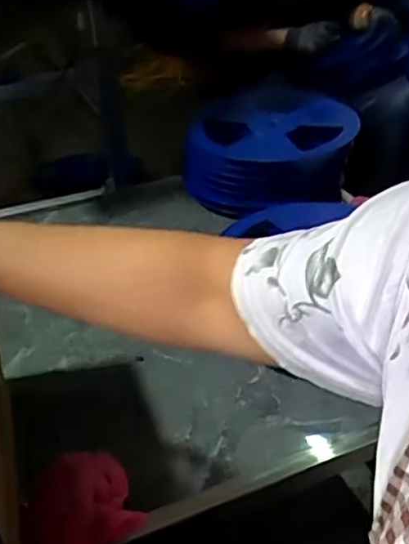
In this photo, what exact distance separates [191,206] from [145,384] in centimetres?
49.2

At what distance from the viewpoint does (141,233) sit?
0.439m

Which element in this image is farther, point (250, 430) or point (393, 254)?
point (250, 430)

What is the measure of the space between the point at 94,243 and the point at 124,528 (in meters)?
0.364

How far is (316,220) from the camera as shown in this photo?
1053 millimetres

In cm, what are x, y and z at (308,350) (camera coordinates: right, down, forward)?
(6.0, 4.5, 36.0)

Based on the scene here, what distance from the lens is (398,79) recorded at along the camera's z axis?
1819 millimetres

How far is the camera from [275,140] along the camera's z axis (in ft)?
3.924

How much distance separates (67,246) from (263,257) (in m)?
0.140

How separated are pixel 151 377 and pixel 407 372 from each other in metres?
0.667

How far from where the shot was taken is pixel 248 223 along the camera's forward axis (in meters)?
1.021

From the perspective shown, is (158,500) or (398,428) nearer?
(398,428)

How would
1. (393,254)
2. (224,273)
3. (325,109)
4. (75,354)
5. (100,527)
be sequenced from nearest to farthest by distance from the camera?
(393,254) → (224,273) → (100,527) → (75,354) → (325,109)

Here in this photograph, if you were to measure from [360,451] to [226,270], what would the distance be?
0.441 meters

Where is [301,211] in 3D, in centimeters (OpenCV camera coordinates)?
(16.0, -9.9, 104.8)

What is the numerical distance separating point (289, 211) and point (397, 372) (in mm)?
772

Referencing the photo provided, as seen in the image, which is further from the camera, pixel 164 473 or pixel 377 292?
pixel 164 473

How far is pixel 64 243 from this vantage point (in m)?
0.430

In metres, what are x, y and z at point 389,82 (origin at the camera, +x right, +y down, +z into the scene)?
(0.522, -0.531, 1.811)

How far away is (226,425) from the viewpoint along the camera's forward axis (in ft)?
2.651

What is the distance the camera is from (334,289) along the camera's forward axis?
0.317 m

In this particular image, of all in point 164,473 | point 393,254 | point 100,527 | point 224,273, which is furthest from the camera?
point 164,473

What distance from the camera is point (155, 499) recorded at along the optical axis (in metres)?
0.703
